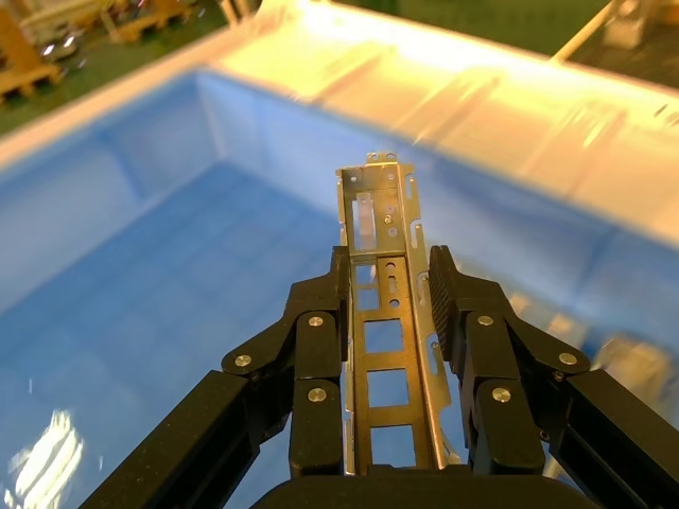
(1) What's the distance from my viewpoint to point (225,109) (inches)?
Solution: 12.6
(2) Point (176,29): less than 60 in from camera? (yes/no)
Solution: No
(3) how far away is point (65,86) from the camera in this shot
Give it in inches.
Solution: 107.2
(4) Figure out whether point (297,52) or point (402,195) is nearer the camera.
Solution: point (402,195)
(5) For my depth test, please say which of point (266,257) and point (520,66) is the farther object.
Solution: point (520,66)
(6) Give an estimate of the distance between point (225,109) and point (402,195). Give it in inches.
Solution: 7.5
